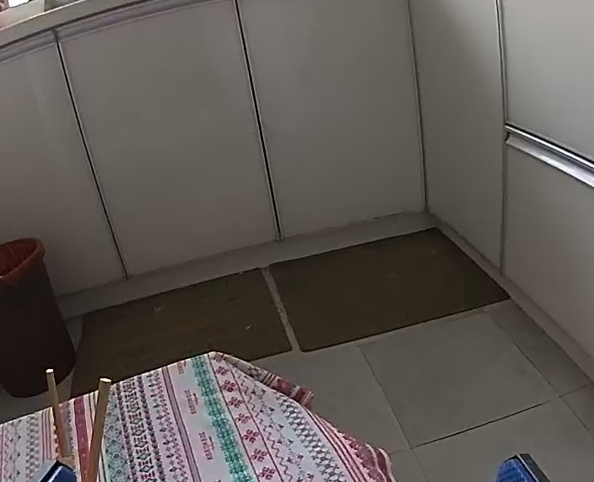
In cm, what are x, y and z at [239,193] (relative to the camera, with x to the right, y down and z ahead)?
(-13.7, -11.5, 123.5)

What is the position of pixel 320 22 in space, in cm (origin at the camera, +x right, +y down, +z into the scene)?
(5.3, -49.8, 110.6)

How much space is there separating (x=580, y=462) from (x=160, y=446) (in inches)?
24.67

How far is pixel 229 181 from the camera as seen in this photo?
122.0 cm

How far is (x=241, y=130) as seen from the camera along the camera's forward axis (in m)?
1.174

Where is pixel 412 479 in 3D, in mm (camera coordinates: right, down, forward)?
(176, 354, 708)

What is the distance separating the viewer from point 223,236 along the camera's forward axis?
1.276 metres

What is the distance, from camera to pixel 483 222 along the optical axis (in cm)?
106.3

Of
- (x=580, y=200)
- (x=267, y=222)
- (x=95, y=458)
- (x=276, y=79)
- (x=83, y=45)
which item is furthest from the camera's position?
(x=267, y=222)

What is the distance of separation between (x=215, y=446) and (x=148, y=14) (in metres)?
0.907

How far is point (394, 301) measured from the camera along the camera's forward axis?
114.8 cm

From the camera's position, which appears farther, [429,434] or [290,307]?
[290,307]

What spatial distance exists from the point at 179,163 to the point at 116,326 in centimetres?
42.5

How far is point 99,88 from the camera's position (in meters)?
1.058

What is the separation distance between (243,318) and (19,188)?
617mm

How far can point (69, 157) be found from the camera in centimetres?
110.4

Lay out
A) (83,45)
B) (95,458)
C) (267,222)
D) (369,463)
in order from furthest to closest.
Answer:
(267,222) → (83,45) → (369,463) → (95,458)

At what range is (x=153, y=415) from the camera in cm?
54.1

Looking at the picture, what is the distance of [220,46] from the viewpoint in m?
1.085

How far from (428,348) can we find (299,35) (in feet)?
2.390

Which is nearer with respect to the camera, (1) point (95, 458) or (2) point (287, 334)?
(1) point (95, 458)

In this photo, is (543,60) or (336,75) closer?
(543,60)

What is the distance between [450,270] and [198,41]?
30.89 inches
